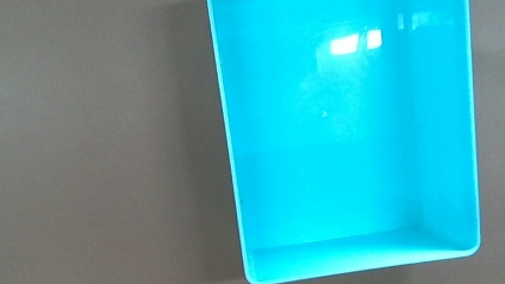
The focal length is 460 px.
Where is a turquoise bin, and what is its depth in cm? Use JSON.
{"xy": [341, 32], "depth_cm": 52.6}
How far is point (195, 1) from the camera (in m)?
0.525
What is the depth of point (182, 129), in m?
0.549
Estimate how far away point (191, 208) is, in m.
0.565
